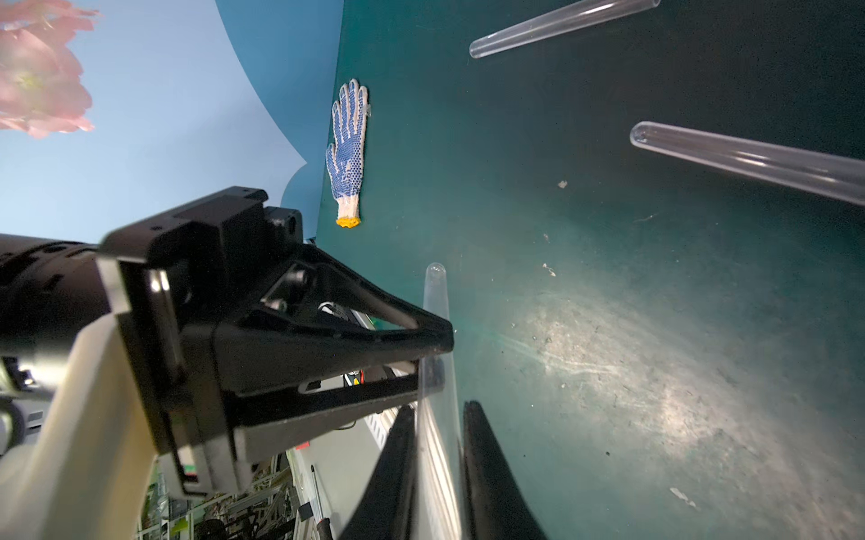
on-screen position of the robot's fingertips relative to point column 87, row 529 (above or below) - above
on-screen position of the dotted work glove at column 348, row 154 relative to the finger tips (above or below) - above
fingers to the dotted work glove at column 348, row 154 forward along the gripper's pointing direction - 428 mm
